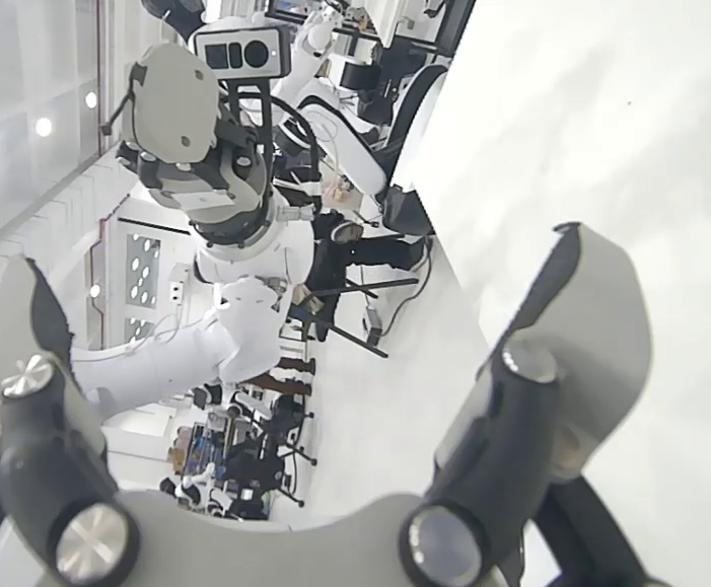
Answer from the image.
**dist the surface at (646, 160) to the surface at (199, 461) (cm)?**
488.7 centimeters

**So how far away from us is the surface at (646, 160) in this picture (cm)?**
26.6 centimeters

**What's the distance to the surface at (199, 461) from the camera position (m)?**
4.531 meters

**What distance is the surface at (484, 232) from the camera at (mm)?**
424 millimeters

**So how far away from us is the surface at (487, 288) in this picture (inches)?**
15.8 inches

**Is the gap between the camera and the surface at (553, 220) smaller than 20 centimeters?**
no

